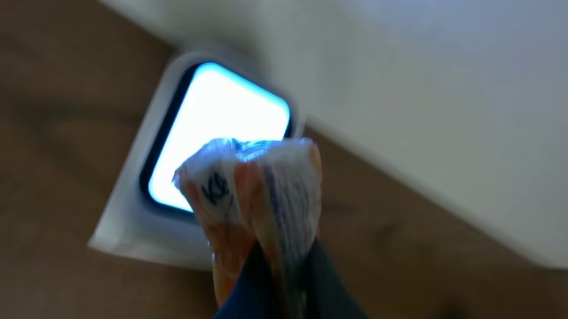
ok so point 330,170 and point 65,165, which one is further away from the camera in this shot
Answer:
point 330,170
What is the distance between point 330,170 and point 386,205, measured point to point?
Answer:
10.0 cm
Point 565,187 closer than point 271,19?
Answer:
no
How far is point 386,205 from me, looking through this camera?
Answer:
35.9 cm
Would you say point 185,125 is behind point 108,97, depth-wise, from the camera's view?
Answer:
no
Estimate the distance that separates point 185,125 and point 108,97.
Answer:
9.5 cm
